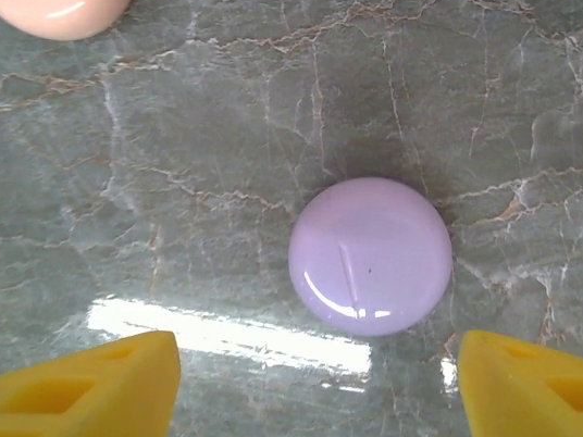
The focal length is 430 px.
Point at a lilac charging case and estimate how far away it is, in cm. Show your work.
Position in the image: (370, 256)
Edges: (288, 257), (451, 257)
Apparent size = 451 - 288 = 163 px
Real size ≈ 4.8 cm
Depth = focal length * real size / apparent size = 430 * 4.8 / 163 = 12.7 cm
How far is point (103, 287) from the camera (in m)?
0.157
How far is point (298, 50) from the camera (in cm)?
13.2
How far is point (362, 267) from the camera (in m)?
0.124
